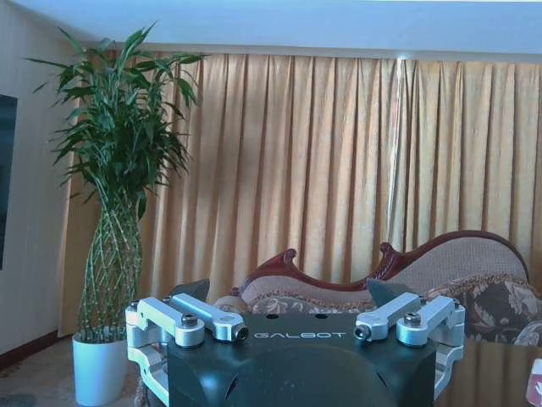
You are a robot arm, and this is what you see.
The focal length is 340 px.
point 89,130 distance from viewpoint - 1.83 meters
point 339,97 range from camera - 2.58 meters
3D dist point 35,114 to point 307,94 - 1.95 meters
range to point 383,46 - 2.27 meters
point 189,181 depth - 2.63 meters
